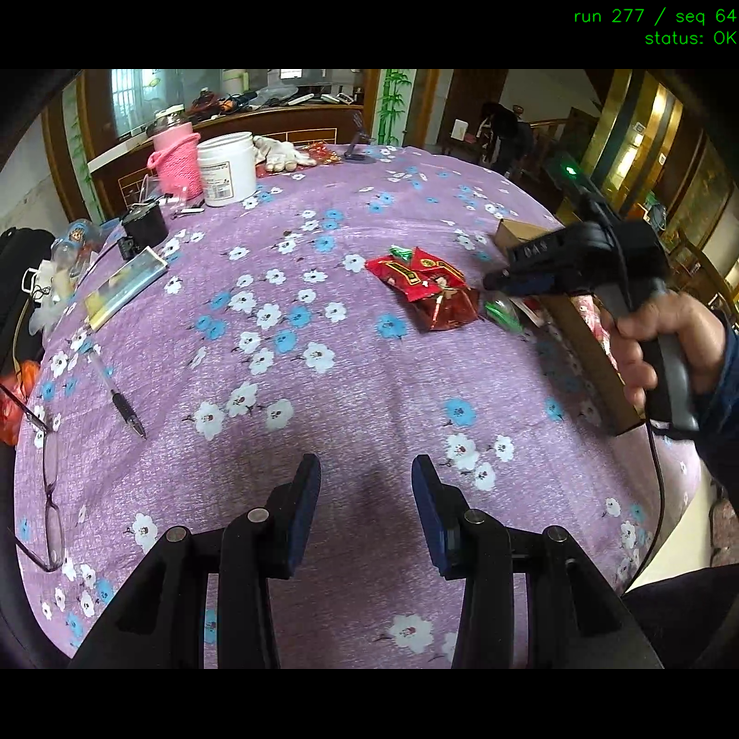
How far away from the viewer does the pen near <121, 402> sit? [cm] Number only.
16.4
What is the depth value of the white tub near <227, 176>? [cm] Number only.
27.7
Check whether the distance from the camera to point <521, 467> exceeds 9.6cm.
Yes.
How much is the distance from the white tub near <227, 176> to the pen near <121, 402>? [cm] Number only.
32.4
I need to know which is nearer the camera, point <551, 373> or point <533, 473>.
point <533, 473>
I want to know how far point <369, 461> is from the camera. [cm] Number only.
17.2
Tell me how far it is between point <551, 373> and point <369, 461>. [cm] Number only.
19.0
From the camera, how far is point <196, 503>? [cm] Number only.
14.4
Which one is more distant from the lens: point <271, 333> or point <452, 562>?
point <271, 333>
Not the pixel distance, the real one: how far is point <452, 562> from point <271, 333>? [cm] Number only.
19.8
